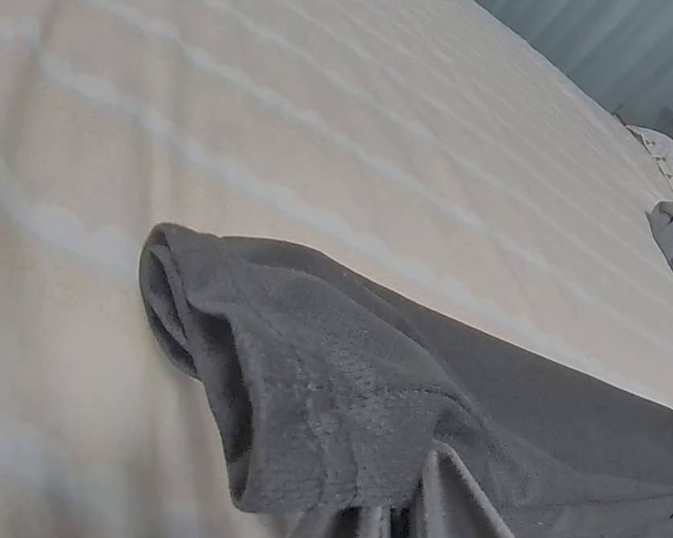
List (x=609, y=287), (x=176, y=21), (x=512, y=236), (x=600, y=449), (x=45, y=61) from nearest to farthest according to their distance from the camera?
(x=45, y=61), (x=600, y=449), (x=176, y=21), (x=512, y=236), (x=609, y=287)

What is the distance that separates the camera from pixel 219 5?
28.3 centimetres

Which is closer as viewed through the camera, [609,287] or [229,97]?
[229,97]

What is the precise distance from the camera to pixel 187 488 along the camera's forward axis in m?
0.12

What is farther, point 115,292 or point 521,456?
point 521,456

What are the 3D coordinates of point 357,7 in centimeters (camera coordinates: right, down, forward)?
(1.7, -30.9, 43.6)

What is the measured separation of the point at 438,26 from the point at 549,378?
57.5 cm

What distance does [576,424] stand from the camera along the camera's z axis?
0.21 meters

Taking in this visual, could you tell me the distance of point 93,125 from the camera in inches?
6.79

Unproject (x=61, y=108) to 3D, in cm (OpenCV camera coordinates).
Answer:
(-12.9, -7.0, 16.7)

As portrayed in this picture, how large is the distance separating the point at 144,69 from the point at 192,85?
2.8 cm

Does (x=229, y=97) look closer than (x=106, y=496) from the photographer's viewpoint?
No

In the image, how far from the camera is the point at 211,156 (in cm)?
20.2

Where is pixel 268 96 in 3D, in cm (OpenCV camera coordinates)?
(-4.5, -10.8, 25.0)

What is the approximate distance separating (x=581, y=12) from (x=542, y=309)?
153.8 centimetres

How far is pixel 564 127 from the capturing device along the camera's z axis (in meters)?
0.65

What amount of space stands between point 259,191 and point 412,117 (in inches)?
7.41

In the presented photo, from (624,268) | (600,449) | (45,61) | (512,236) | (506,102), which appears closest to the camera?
(45,61)

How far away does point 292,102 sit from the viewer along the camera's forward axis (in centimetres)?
26.0

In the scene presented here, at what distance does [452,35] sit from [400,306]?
0.59 meters

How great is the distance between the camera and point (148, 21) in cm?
23.1

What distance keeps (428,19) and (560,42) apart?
1114 mm

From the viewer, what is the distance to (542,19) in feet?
4.09
